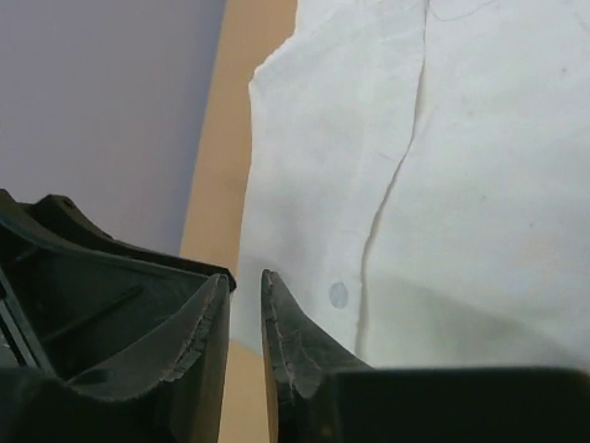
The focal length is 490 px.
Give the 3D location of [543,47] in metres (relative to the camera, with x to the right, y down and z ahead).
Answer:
(0.086, -0.060, 0.175)

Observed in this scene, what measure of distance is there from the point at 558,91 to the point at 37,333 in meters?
0.224

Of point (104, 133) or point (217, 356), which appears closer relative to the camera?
point (217, 356)

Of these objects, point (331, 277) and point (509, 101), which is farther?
point (331, 277)

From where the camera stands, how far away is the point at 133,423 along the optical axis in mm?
45

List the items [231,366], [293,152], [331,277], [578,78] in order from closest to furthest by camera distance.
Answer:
[578,78] → [331,277] → [293,152] → [231,366]

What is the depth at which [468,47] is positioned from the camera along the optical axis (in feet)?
0.680

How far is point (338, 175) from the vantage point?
28.0 cm

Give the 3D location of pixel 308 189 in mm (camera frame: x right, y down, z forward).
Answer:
(8, -20, 306)

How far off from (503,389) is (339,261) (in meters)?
0.226

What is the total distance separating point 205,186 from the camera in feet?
1.938

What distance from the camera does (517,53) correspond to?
184mm

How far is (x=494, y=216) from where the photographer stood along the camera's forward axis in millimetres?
179

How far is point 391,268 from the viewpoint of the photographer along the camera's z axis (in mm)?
220

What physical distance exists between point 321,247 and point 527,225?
131 mm

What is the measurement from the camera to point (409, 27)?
9.68 inches

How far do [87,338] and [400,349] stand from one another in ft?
0.454

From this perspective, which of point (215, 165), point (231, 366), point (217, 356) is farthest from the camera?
point (215, 165)

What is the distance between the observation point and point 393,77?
0.251 metres

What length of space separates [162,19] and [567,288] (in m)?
0.596

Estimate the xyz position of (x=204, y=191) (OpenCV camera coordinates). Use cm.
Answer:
(-11.0, -3.6, 58.7)

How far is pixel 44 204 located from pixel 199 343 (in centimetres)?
22.3

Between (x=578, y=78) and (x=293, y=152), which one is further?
(x=293, y=152)
